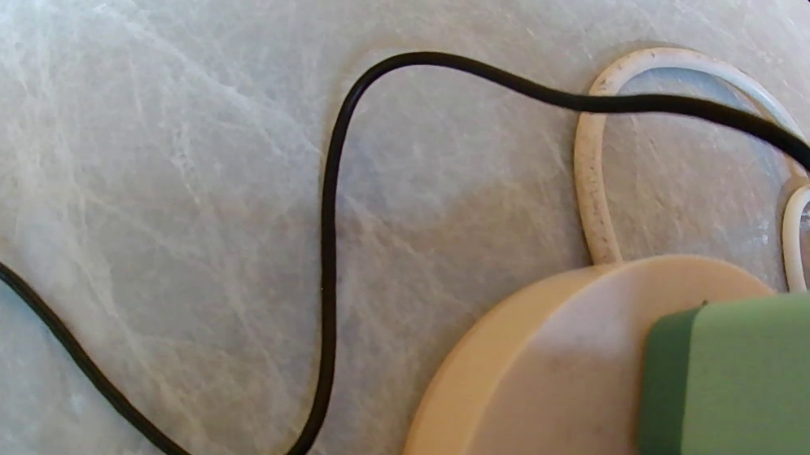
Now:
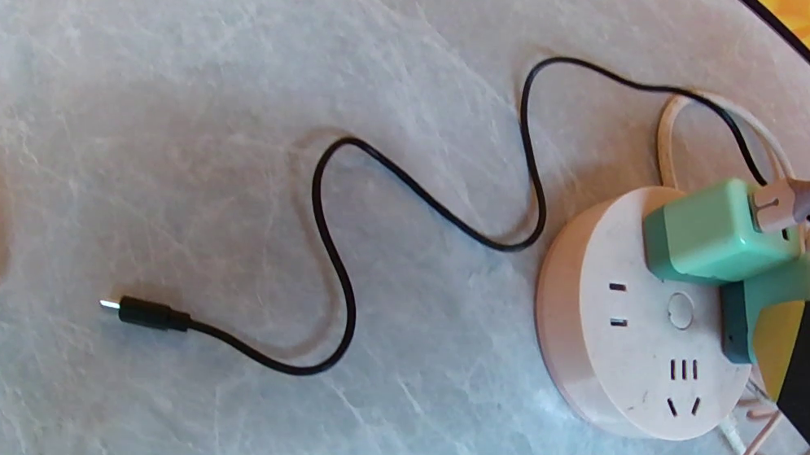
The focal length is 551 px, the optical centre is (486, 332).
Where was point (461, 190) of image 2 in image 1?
[101, 284]
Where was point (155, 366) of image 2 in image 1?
out of view
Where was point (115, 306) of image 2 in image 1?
out of view
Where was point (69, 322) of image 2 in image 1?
out of view
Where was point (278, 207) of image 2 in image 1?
out of view
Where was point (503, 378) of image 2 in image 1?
out of view
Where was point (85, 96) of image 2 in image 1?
out of view
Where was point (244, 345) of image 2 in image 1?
out of view
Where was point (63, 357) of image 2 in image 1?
out of view
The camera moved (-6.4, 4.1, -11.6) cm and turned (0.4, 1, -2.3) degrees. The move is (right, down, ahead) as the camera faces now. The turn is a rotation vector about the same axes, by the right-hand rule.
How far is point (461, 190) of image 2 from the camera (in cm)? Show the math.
Match in image 1: (101, 284)
Lens distortion: too large to triangulate
Depth ≈ 19.7 cm
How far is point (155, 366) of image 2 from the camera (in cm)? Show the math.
Match in image 1: out of view, so can't triangulate
Depth ≈ 14.0 cm
